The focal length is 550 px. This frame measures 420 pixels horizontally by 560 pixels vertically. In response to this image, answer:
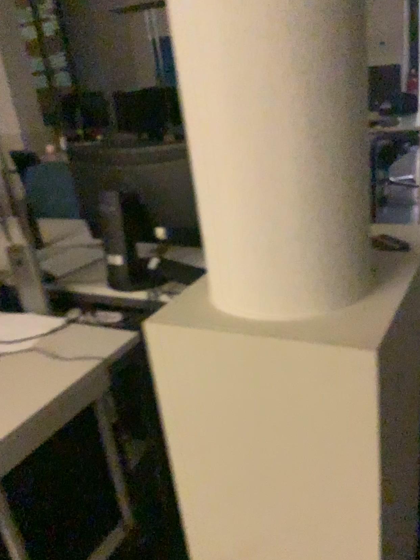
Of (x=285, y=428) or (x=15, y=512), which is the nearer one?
(x=285, y=428)

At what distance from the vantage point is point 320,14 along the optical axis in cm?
85

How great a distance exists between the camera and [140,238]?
195 cm

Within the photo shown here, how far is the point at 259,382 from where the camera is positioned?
103 cm

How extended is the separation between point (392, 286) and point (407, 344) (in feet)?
0.51

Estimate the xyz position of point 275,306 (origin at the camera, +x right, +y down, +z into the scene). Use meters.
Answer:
(0.12, 0.05, 1.04)

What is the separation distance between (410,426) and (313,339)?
55cm

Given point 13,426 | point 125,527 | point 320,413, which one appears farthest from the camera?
point 125,527

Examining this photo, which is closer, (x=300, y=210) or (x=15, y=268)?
(x=300, y=210)

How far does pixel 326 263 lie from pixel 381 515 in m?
0.52

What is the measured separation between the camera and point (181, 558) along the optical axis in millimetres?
1704

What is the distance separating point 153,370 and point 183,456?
0.70 ft

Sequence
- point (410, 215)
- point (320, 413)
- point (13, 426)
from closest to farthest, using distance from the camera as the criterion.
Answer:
point (320, 413)
point (13, 426)
point (410, 215)

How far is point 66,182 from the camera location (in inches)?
114

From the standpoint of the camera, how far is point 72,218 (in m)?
2.91

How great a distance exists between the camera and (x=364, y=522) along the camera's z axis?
3.43 feet

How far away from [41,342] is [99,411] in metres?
0.27

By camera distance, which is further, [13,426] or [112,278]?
[112,278]

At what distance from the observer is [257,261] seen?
3.30ft

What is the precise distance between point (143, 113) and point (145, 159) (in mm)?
3365

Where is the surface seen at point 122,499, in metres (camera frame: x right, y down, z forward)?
(-0.26, 0.66, 1.63)

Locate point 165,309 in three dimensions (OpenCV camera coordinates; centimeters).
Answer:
(-9, 6, 117)

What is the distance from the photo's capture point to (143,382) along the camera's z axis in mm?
2050
